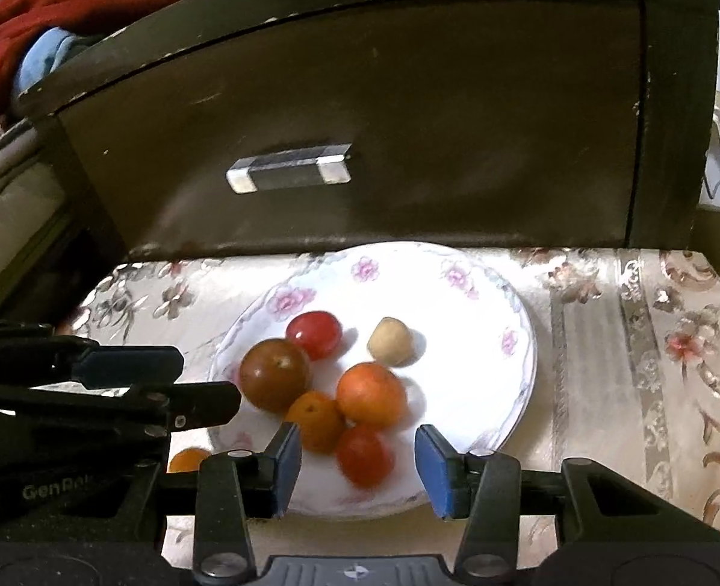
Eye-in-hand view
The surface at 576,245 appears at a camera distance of twenty-seven centimetres.
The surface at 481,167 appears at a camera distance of twenty-six centimetres.
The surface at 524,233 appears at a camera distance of twenty-eight centimetres.
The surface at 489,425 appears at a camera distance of nineteen centimetres.
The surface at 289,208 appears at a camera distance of thirty-two centimetres.
